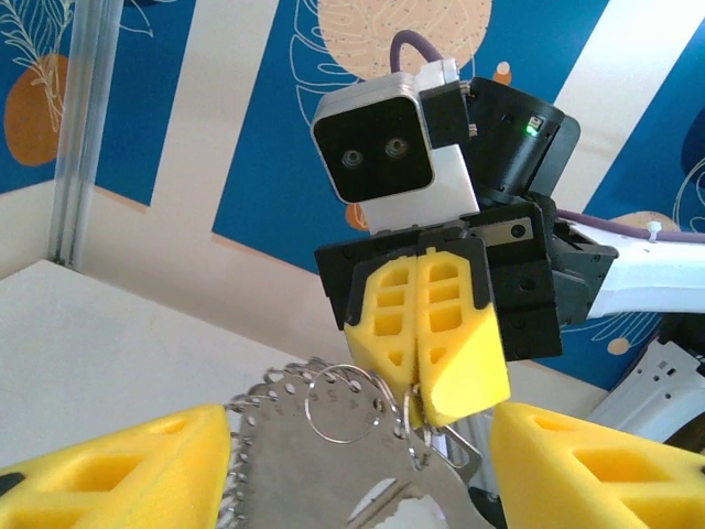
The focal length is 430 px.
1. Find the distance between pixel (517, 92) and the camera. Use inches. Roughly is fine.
9 in
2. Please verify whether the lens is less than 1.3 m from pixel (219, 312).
Yes
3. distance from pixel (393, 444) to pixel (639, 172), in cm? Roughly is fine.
70 cm
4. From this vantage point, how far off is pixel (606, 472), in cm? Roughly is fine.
7 cm
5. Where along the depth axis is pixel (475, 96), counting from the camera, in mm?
238 mm
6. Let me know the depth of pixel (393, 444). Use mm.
124 mm
